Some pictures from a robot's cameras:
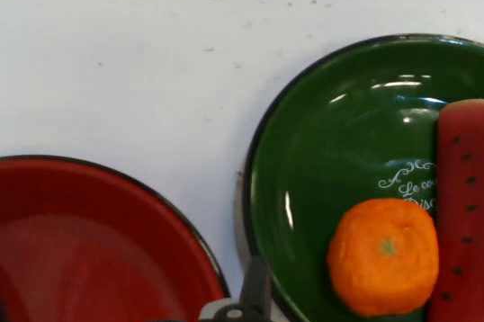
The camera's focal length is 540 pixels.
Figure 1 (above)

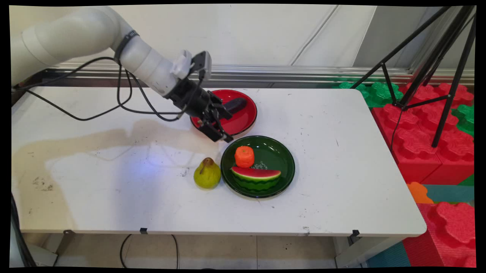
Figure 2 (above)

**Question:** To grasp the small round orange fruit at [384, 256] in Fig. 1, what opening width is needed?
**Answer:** About 6.0 centimeters.

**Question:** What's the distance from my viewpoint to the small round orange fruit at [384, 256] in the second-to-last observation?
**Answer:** Somewhere near 28.3 centimeters.

